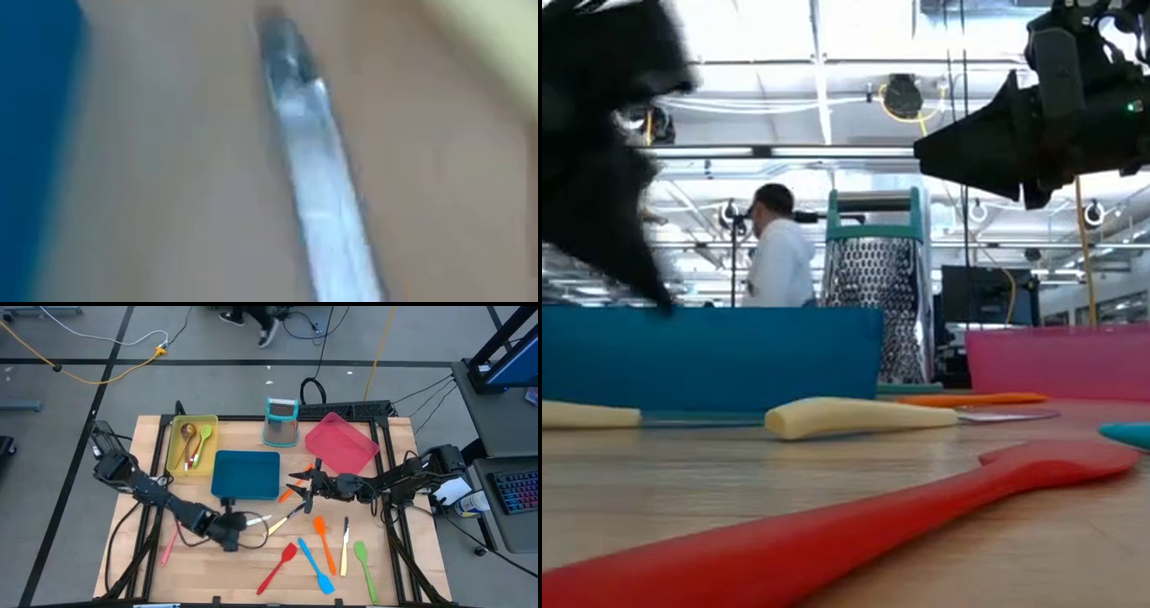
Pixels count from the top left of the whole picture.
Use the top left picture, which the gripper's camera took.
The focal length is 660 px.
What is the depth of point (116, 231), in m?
0.190
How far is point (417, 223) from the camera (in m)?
0.168
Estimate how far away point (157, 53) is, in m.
0.204
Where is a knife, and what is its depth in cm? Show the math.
Pixel: (317, 201)
Edges: (291, 181), (350, 166)
Apparent span = √((350 − 291)² + (181 − 166)²) = 61 px
Actual span ≈ 1.6 cm
Depth = focal length × actual span / apparent span = 660 × 1.6 / 61 = 17.3 cm
